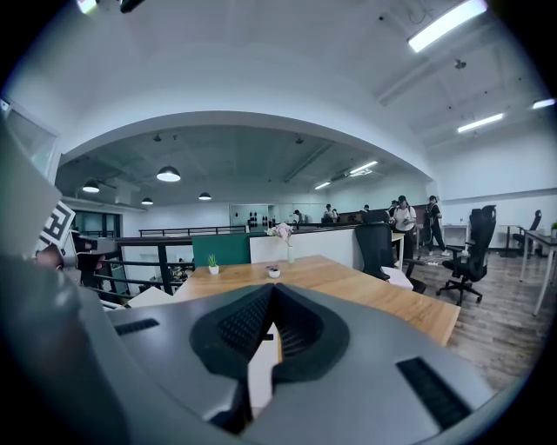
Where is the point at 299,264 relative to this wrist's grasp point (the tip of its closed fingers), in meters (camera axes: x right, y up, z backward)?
(0.169, -0.272, -0.789)

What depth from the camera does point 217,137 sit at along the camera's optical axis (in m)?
3.140

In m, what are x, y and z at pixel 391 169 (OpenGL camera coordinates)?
(4.489, 1.968, -4.012)

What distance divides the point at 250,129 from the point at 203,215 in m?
4.307

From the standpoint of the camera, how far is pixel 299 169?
17.204 feet

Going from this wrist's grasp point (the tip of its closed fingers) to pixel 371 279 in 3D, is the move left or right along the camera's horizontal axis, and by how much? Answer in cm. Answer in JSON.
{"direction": "right", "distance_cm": 49.7}

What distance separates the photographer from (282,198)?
6.358 meters

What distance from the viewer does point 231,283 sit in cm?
62.9

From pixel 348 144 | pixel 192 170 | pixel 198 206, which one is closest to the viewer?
pixel 348 144

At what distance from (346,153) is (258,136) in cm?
302.2

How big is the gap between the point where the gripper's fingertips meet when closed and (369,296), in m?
0.564

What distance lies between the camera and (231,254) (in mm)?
965

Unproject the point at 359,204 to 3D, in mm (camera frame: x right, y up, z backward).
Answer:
(3708, 642, -5291)

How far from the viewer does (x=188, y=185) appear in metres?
5.326

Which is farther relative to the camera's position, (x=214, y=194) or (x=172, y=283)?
(x=214, y=194)

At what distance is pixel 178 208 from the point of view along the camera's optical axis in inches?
205.70

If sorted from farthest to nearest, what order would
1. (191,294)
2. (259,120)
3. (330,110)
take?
(330,110), (259,120), (191,294)

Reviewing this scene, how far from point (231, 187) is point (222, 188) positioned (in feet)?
1.329

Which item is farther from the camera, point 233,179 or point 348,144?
point 233,179

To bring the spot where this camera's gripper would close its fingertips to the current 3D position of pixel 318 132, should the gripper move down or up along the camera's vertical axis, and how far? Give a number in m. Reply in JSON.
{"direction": "up", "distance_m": 1.109}

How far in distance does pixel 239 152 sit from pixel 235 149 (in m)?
0.216

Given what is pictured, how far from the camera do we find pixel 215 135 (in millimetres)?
3024

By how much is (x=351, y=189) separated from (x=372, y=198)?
1145 mm

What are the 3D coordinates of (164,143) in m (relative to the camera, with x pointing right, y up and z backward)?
(-3.251, 2.187, -2.801)

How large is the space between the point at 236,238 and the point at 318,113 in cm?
167.7

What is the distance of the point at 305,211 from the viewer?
6605 mm

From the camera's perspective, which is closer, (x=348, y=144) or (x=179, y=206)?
(x=348, y=144)
